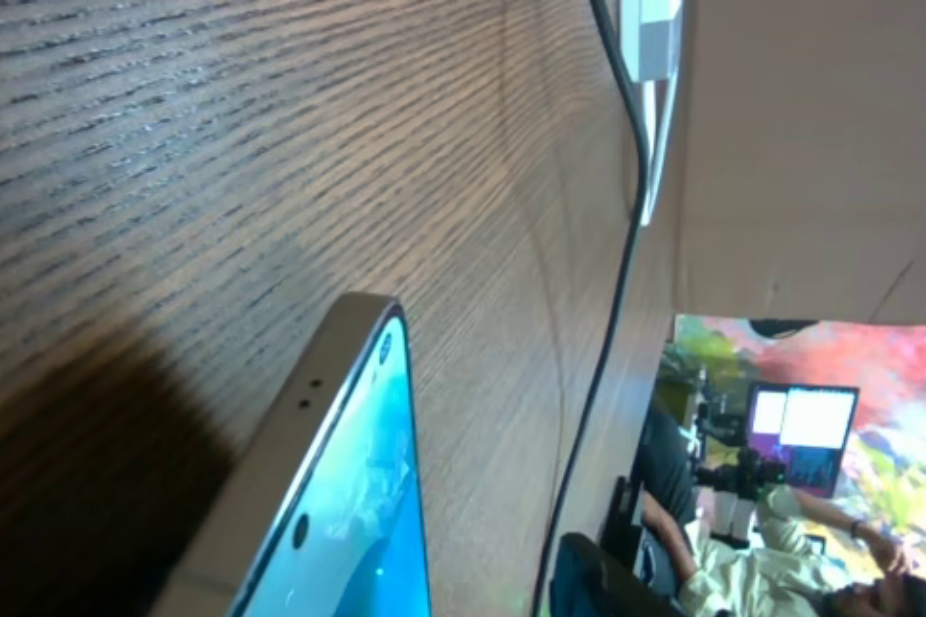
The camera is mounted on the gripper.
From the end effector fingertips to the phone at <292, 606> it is 3.1 centimeters.
